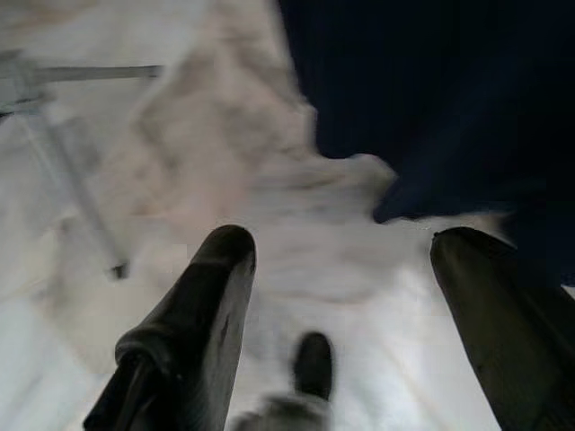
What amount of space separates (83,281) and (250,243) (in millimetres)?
796

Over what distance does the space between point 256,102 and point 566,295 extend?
79.6 cm

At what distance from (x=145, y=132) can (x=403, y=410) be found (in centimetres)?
76.1

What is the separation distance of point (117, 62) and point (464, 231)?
983mm

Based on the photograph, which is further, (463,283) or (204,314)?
(463,283)

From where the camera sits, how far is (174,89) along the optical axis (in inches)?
33.10

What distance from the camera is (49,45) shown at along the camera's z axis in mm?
920

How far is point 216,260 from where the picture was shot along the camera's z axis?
0.075 metres

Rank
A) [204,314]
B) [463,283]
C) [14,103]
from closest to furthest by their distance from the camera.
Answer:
1. [204,314]
2. [463,283]
3. [14,103]

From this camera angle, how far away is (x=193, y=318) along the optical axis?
0.200 ft

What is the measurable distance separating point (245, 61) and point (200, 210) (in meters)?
0.361

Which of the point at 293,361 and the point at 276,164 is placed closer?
the point at 293,361

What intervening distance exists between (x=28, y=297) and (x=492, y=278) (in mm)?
931

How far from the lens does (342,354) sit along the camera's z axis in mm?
633

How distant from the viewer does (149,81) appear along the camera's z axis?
85.4cm

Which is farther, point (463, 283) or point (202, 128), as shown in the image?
point (202, 128)

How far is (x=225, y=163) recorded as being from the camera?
0.790 metres

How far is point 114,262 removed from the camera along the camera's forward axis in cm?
75.3

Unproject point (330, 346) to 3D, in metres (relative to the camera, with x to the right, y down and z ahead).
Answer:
(0.075, 0.237, 0.640)

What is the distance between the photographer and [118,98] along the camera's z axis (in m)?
0.854

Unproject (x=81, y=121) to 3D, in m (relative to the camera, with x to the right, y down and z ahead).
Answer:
(-0.487, -0.213, 0.852)

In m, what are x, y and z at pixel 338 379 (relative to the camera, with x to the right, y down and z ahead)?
(0.087, 0.288, 0.622)

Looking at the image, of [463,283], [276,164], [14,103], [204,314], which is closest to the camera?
[204,314]
